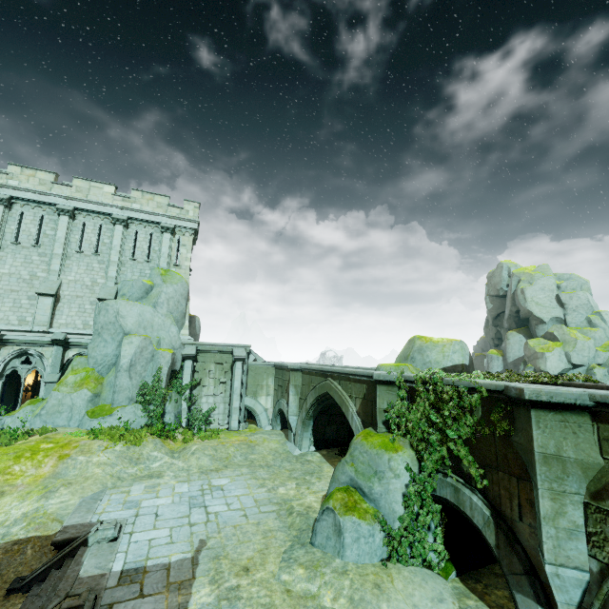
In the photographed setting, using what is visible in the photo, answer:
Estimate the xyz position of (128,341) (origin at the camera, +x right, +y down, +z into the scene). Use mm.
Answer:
(-10513, 2194, 18234)

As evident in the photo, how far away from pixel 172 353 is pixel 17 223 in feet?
42.6

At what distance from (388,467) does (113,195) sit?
24.1 m

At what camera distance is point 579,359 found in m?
31.5

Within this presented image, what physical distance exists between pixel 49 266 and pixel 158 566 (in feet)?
64.7

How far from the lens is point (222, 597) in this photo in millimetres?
6941

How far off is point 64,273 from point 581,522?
85.4ft

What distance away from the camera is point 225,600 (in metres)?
6.84

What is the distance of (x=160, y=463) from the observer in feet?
48.3

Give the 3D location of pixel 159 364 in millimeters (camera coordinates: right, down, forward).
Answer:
(-9047, 3767, 18984)

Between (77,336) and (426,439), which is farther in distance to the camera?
(77,336)

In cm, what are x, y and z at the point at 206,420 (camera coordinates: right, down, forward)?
(-686, 813, 2142)

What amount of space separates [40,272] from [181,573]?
20255mm

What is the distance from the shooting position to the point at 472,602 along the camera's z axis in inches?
277

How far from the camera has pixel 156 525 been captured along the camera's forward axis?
31.9 ft

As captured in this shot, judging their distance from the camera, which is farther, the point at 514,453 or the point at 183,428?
the point at 183,428

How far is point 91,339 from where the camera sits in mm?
19438

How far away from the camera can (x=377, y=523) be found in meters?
8.30

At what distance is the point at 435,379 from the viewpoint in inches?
335

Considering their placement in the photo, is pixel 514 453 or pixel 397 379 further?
pixel 397 379

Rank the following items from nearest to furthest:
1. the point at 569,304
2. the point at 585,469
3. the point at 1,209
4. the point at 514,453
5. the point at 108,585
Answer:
the point at 585,469
the point at 514,453
the point at 108,585
the point at 1,209
the point at 569,304

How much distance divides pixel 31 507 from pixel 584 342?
44281mm

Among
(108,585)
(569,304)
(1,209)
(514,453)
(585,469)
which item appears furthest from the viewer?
(569,304)
